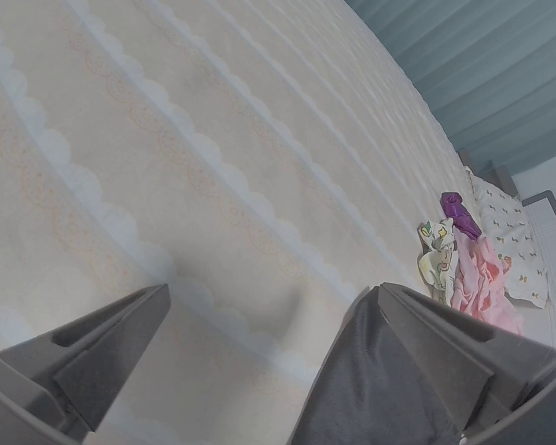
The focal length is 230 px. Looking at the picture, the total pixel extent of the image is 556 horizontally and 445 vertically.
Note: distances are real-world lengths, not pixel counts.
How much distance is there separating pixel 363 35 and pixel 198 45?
74.8 centimetres

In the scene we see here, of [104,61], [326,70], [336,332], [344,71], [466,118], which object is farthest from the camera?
[466,118]

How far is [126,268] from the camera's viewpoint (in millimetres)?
105

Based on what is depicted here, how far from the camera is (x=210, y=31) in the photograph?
174 millimetres

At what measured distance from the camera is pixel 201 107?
152 millimetres

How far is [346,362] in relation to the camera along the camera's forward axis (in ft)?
0.516

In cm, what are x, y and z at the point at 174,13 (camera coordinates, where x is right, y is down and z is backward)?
(-10.2, -19.9, -15.1)

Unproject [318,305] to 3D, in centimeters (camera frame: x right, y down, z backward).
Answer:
(3.2, 6.6, -17.9)

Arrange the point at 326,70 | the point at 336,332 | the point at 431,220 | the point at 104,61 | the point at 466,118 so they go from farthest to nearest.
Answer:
the point at 466,118 → the point at 431,220 → the point at 326,70 → the point at 336,332 → the point at 104,61

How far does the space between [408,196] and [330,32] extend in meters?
0.386

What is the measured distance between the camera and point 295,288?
0.554 ft

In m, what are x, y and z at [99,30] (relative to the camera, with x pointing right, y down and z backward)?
(-0.139, -0.140, -0.105)

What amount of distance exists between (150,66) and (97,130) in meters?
0.070

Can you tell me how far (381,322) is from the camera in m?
0.190

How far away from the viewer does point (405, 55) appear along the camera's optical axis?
0.979m

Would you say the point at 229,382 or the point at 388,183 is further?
the point at 388,183

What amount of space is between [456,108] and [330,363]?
158.2cm

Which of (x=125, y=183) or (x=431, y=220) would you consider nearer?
(x=125, y=183)

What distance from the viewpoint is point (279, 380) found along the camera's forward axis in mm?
142

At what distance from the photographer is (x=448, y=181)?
0.614 m

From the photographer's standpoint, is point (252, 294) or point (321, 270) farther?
point (321, 270)

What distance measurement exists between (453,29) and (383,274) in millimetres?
1434

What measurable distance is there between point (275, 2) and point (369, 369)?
508mm
